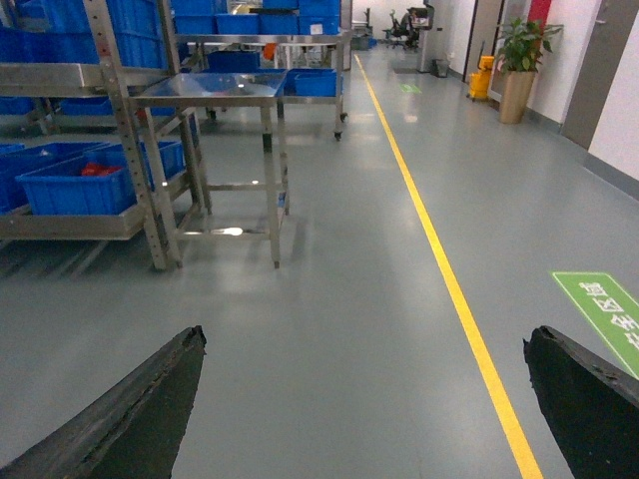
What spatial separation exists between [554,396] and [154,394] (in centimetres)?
8.5

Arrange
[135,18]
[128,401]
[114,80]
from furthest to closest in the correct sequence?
1. [135,18]
2. [114,80]
3. [128,401]

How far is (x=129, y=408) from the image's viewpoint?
0.231 ft

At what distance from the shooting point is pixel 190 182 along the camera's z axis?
2.262 meters

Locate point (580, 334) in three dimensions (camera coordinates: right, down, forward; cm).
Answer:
(96.0, 32.5, 150.9)

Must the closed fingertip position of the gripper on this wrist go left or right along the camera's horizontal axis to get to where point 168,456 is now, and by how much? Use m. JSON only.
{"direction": "left", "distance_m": 0.042}

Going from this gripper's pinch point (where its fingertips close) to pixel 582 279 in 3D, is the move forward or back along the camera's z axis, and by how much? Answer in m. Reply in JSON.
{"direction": "forward", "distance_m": 1.709}

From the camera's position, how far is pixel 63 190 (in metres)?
1.537

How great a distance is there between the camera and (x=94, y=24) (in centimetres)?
132.3

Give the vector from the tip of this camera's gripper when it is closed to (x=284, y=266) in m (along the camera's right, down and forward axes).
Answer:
(-0.211, 0.063, 1.806)

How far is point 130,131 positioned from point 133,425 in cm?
166.9

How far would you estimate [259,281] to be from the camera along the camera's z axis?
1.802 metres

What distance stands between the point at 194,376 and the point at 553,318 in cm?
177.8

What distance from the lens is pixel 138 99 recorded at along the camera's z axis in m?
1.462

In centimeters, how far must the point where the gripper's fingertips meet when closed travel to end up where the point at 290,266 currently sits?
181.6

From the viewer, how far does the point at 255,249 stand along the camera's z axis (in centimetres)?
204.8

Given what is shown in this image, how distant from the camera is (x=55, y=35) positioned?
1660 millimetres

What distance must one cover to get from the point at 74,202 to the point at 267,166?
0.763m

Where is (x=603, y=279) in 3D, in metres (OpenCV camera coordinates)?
(1.258, 0.140, 1.812)

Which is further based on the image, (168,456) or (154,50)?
(154,50)

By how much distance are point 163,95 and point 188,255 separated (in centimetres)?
79.3

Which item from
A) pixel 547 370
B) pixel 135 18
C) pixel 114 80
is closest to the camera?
pixel 547 370

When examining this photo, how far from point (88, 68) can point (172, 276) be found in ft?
2.942

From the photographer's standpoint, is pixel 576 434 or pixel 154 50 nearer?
pixel 576 434

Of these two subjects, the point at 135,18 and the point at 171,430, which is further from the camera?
the point at 135,18

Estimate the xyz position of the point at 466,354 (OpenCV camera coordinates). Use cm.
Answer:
(49.6, 37.5, 141.7)

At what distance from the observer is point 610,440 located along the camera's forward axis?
0.249 feet
